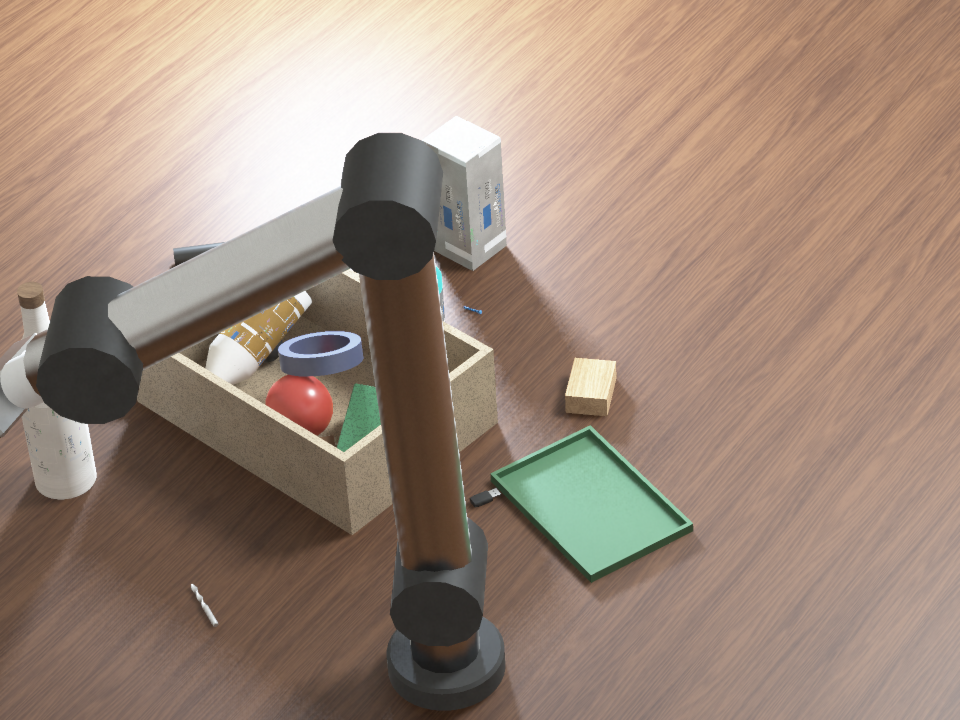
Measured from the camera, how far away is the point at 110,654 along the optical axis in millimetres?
3538

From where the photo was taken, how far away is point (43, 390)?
3038 millimetres

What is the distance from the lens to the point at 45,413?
11.969ft

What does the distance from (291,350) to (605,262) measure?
489mm

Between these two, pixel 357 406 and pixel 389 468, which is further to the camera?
pixel 357 406

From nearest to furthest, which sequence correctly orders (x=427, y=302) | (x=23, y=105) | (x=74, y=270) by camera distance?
(x=427, y=302), (x=74, y=270), (x=23, y=105)

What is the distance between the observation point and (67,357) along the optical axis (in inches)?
118.41

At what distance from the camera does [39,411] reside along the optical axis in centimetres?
364.7

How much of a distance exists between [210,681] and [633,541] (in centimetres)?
53.0

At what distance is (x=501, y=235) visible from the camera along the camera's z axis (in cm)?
405.0

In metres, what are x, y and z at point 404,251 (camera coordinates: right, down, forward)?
(-0.074, -0.107, 3.022)

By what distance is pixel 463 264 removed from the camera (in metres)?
4.039

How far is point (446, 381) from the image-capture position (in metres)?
3.191

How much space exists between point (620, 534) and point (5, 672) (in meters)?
0.738

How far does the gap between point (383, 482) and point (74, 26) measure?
1160 millimetres

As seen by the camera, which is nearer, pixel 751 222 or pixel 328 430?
pixel 328 430

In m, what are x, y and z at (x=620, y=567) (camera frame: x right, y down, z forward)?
(0.165, 0.244, 3.602)

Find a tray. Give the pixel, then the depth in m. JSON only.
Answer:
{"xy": [591, 503], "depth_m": 3.684}
